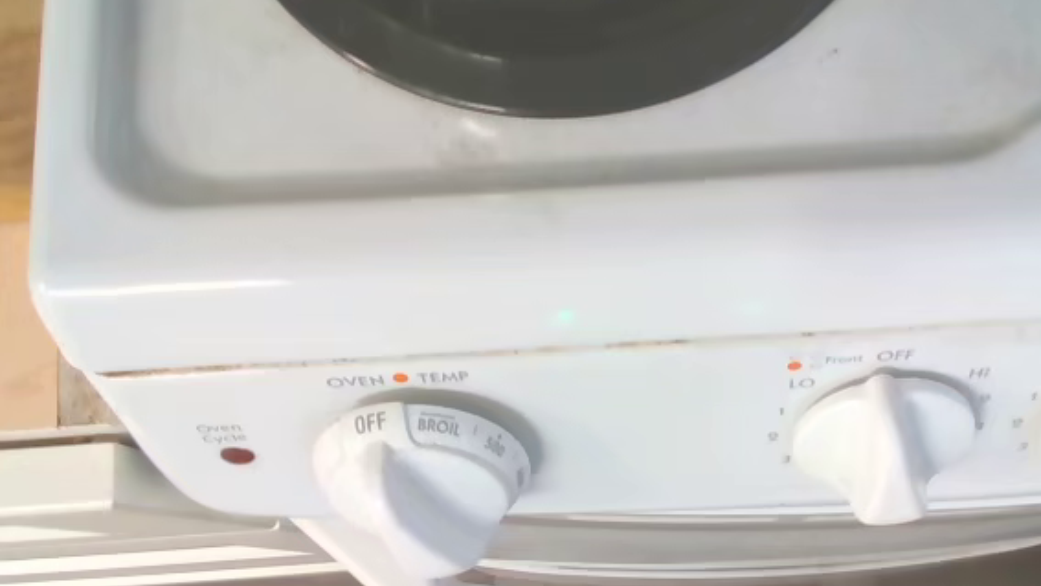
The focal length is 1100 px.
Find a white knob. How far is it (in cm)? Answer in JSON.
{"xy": [887, 432], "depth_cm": 29.2}
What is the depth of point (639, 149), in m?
0.28
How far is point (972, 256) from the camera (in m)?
0.27
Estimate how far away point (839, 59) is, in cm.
28.1
